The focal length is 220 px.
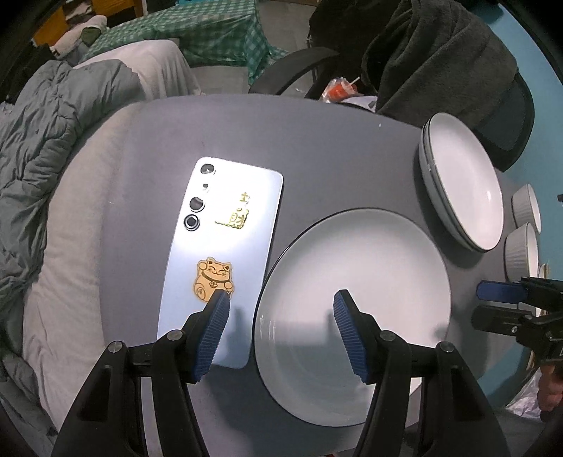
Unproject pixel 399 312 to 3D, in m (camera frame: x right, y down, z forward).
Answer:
(0.104, 0.066, 0.160)

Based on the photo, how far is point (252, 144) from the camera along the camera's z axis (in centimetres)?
17.4

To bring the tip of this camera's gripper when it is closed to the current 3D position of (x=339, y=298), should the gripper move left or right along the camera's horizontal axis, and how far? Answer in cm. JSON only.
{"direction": "right", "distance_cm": 3.0}

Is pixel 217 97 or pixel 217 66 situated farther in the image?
pixel 217 66

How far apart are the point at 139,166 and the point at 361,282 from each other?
20.9 centimetres

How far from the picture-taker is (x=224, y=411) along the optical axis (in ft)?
0.431

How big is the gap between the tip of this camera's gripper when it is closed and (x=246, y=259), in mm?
36

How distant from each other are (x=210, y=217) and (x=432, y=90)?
1.747 ft

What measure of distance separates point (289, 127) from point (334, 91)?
885mm

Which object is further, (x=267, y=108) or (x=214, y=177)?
(x=267, y=108)

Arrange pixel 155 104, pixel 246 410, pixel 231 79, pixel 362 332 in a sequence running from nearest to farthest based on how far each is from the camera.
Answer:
pixel 362 332 → pixel 246 410 → pixel 155 104 → pixel 231 79

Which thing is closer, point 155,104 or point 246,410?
point 246,410

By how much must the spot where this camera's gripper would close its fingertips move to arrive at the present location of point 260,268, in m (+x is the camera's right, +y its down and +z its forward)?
(-0.014, -0.012, 0.022)

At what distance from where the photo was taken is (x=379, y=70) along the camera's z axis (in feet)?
1.168

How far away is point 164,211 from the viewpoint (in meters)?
0.149

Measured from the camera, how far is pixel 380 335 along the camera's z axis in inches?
2.80

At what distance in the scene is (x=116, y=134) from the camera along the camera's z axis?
400 mm

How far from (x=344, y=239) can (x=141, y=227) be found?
0.505ft

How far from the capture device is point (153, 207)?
14.8 centimetres

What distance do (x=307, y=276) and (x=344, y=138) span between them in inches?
5.51

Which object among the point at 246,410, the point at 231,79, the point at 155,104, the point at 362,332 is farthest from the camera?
the point at 231,79

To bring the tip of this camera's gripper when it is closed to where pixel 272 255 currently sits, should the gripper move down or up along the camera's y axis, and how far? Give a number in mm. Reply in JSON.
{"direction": "up", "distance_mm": 21}

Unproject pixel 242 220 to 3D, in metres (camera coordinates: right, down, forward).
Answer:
(-0.028, -0.012, 0.155)

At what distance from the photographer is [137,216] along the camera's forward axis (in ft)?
0.475

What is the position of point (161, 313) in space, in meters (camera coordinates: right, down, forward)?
(-0.087, 0.056, 0.134)

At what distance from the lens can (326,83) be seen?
1.340 feet

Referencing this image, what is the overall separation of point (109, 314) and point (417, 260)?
25.9cm
